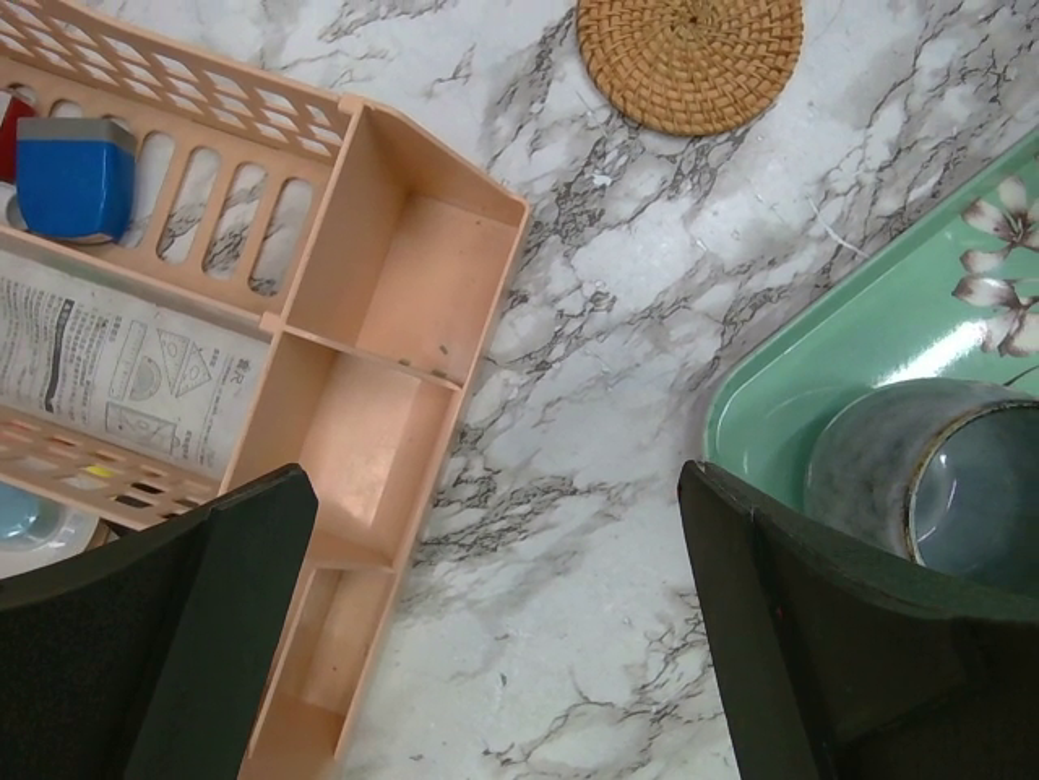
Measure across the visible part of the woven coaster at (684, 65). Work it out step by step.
Actual size ≈ 9.8 cm
Edges: (588, 68), (793, 68)
Apparent size = 793 - 588 = 205 px
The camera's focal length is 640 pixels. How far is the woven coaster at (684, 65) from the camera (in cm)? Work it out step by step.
Depth = focal length × actual size / apparent size = 640 × 9.8 / 205 = 30.6 cm
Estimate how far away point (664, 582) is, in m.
0.300
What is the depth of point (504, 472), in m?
0.302
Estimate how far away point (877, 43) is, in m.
0.305
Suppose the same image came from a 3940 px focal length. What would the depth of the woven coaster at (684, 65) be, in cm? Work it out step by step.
Depth = focal length × actual size / apparent size = 3940 × 9.8 / 205 = 188.4 cm
